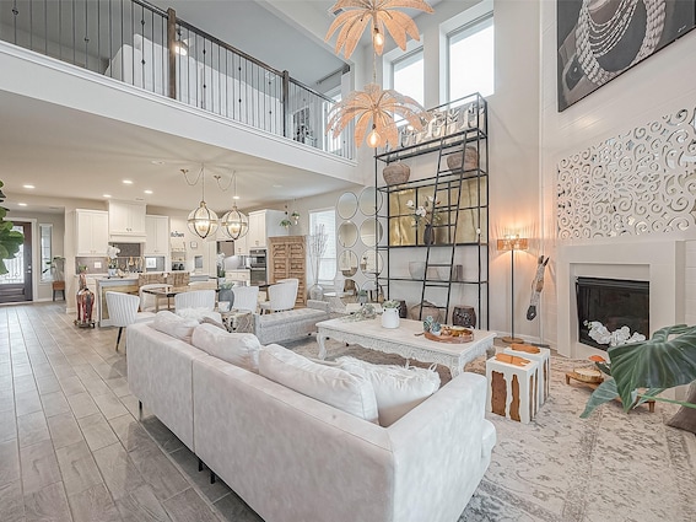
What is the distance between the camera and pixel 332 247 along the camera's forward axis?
7386mm

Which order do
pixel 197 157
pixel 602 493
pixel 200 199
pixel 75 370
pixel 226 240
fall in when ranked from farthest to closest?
pixel 226 240 → pixel 200 199 → pixel 197 157 → pixel 75 370 → pixel 602 493

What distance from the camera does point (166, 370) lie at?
205 cm

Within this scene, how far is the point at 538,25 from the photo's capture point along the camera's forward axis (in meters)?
4.40

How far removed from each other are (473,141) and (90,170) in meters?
6.01

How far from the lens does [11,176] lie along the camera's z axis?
5192 mm

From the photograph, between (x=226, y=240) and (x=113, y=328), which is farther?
(x=226, y=240)

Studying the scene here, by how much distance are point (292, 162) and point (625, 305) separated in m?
4.56

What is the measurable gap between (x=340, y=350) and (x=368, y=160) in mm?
3834

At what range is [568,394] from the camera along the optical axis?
9.41 feet

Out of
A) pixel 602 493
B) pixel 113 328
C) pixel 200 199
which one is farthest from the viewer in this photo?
pixel 200 199

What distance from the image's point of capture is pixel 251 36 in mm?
6228

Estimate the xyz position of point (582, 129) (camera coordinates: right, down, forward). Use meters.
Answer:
(2.70, -1.52, 3.74)

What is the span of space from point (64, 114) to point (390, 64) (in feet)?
17.9

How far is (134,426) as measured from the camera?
7.71 ft

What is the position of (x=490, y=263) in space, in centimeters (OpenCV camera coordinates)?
(220, 4, 500)

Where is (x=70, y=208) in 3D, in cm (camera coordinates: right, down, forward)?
(-645, -123, 735)

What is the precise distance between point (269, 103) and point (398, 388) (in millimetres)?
5955

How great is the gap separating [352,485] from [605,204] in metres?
3.90

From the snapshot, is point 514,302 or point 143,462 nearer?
point 143,462

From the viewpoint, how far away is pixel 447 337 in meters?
2.96

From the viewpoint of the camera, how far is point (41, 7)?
524 cm

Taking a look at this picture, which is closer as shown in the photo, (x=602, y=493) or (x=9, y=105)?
(x=602, y=493)
